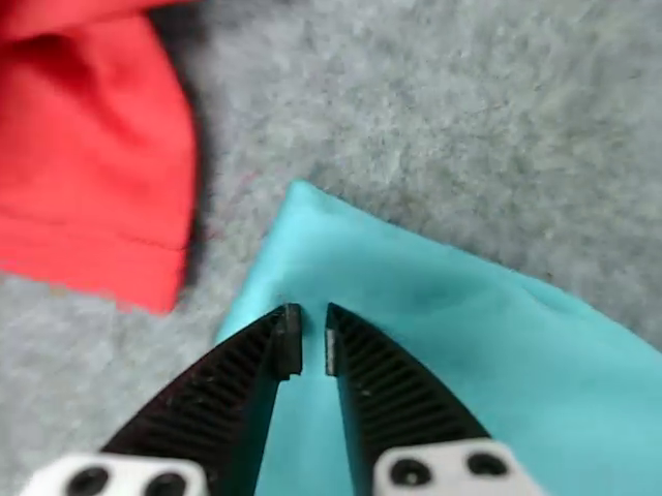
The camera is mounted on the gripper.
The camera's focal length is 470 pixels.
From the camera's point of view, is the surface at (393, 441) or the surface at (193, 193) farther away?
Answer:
The surface at (193, 193), I'd say.
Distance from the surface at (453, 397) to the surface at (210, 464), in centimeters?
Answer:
Estimated: 4.7 centimetres.
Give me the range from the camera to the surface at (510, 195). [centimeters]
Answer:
I'd estimate 11.9 centimetres.
